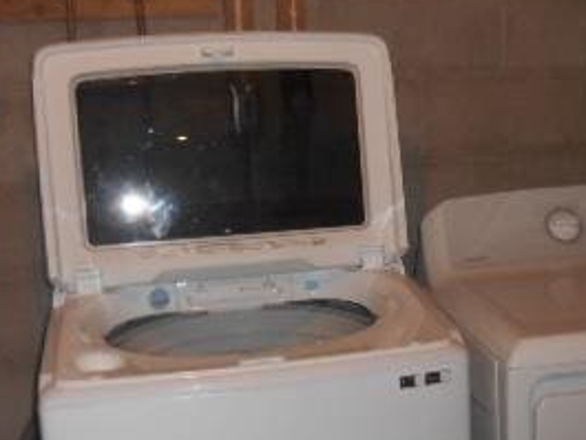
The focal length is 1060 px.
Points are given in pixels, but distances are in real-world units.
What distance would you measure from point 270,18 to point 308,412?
98 centimetres

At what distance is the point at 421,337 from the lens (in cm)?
157

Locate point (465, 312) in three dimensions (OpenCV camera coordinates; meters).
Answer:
(0.30, 0.16, 1.84)

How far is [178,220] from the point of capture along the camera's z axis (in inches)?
74.1

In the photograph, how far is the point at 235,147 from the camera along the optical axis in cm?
189

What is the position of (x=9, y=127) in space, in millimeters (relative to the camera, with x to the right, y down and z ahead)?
(-552, -182, 2195)

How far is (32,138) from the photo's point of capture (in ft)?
7.25

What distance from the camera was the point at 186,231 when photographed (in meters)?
1.88

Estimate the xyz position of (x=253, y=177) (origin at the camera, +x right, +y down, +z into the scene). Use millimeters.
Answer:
(-68, -74, 1903)

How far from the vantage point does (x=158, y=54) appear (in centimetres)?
185

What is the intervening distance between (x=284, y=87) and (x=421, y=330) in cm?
54

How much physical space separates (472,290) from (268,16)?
0.71m

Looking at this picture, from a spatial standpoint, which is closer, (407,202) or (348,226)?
(348,226)

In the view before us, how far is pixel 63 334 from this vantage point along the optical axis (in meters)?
1.67

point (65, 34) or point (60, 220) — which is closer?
point (60, 220)

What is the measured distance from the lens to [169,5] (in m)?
2.18

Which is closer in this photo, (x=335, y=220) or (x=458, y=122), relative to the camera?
(x=335, y=220)

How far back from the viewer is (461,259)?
209 cm

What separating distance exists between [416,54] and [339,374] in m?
0.97

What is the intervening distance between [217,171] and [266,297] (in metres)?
0.24

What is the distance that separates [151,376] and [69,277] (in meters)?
0.42
